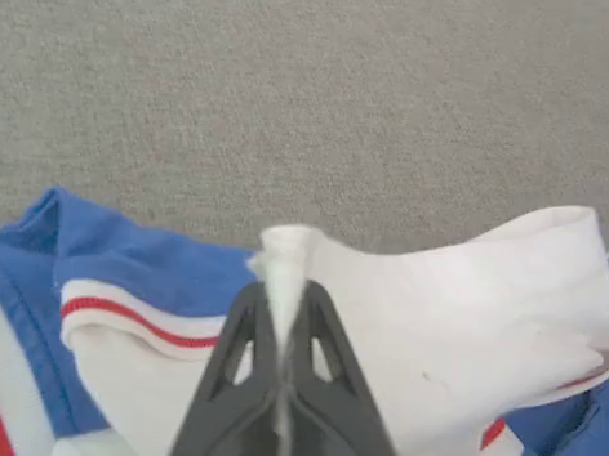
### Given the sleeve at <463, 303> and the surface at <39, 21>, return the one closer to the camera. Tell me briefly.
The nearer one is the sleeve at <463, 303>.

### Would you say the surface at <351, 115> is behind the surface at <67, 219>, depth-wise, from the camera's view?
Yes.

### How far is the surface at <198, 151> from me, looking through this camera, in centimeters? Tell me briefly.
Estimated at 24.3 centimetres.

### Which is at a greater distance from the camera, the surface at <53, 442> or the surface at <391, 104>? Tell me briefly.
The surface at <391, 104>, I'd say.

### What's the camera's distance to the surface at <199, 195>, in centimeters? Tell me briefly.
Estimated at 23.3 centimetres.

